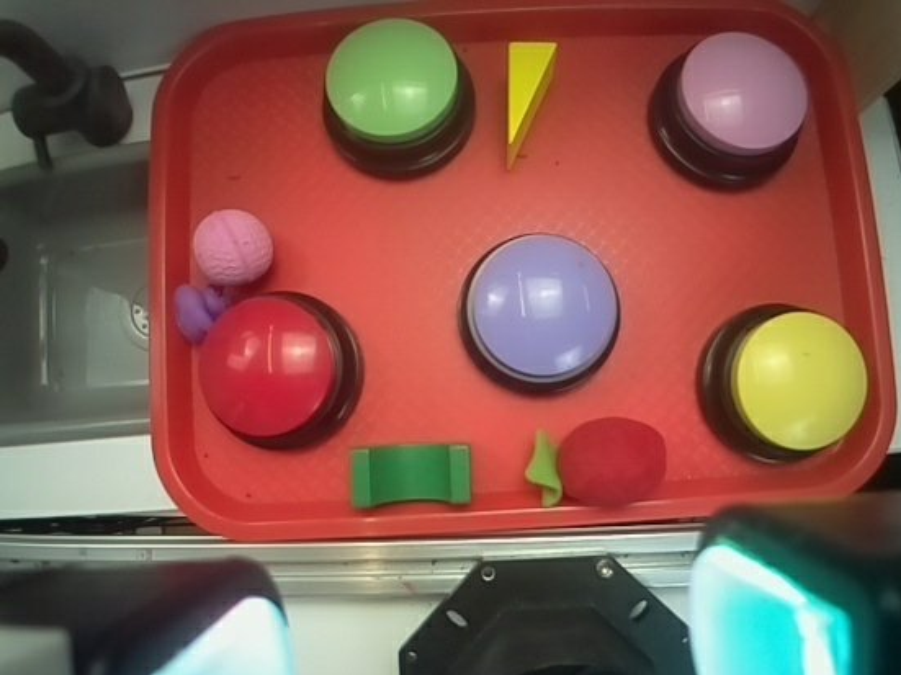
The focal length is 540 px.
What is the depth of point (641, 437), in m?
0.274
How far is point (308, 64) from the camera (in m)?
0.315
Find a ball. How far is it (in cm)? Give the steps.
Location: (231, 237)
Edges: (193, 247), (272, 247)
Size in pixels = 272 − 193 = 79 px
Real size ≈ 4.0 cm
Distance = focal length × real size ÷ size in pixels = 540 × 4.0 ÷ 79 = 27.3 cm
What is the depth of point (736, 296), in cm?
30.8
